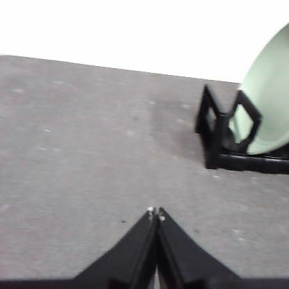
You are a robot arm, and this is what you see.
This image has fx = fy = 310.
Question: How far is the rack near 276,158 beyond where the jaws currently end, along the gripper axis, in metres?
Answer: Around 0.283 metres

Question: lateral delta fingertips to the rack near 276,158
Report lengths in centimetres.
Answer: 16.2 centimetres right

